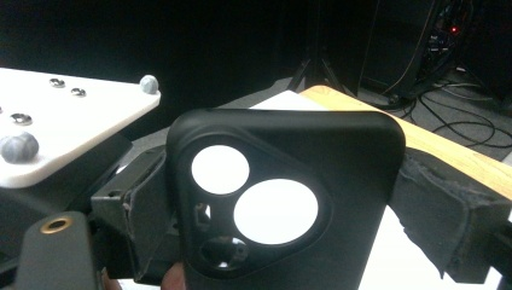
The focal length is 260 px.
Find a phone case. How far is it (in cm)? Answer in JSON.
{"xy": [284, 199], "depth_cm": 8.9}
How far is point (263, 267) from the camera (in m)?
0.098
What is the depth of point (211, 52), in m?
1.220
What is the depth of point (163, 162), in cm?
8.6
